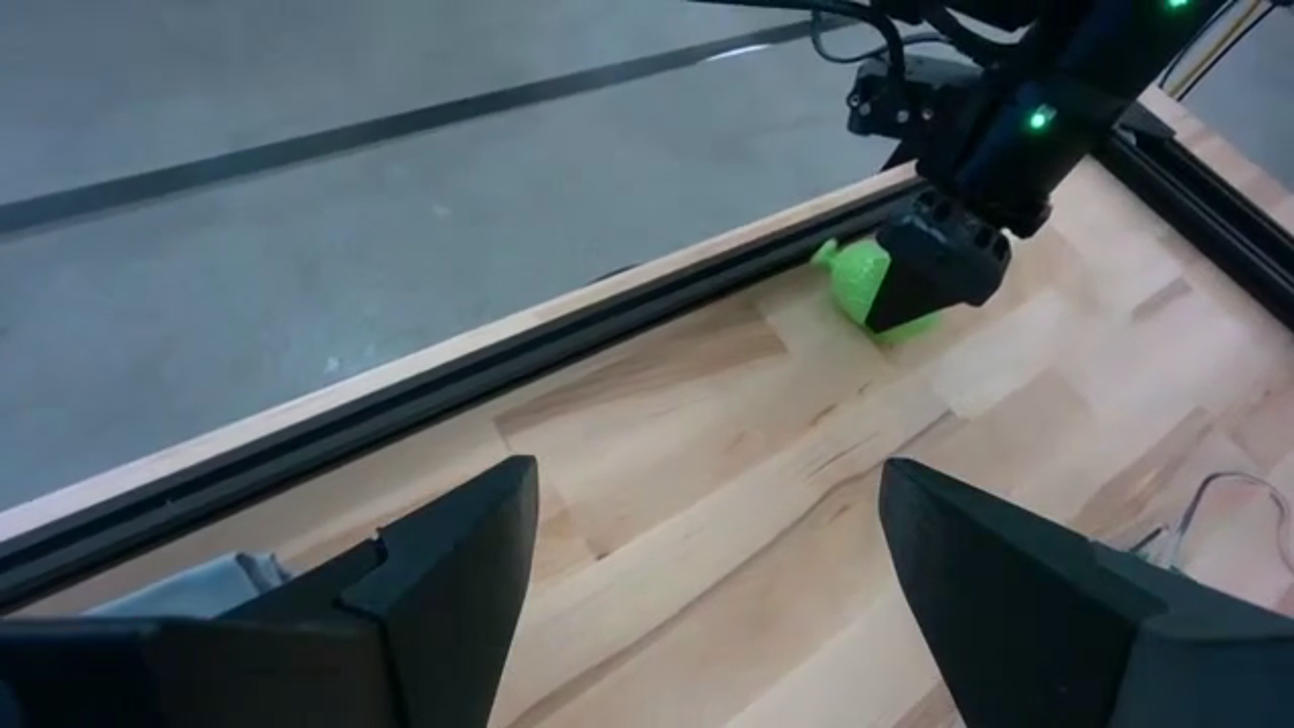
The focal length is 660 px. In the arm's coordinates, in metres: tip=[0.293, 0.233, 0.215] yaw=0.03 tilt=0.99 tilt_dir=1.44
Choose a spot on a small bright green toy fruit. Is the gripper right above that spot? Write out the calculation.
Small bright green toy fruit: at (856, 261)
Where the gripper would land: (566, 697)
Offset right in the image ≈ 0.149 m
Offset up in the image ≈ 0.232 m
Image right, in the arm's axes = (cos(yaw), sin(yaw)) = (cos(0.03), sin(0.03)) = (1.000, 0.030)
Image up, in the arm's axes = (-sin(yaw), cos(yaw)) = (-0.030, 1.000)
Move = offset right × image right + offset up × image up = 0.149 × (1.000, 0.030) + 0.232 × (-0.030, 1.000) = (0.142, 0.236) m
Goal = tip + move = (0.293, 0.233) + (0.142, 0.236) = (0.435, 0.469) m
Distance to move = √(0.142² + 0.236²) = 0.275 m
Lined up (within 0.02 m)? 0.275 ≥ 0.02, so no
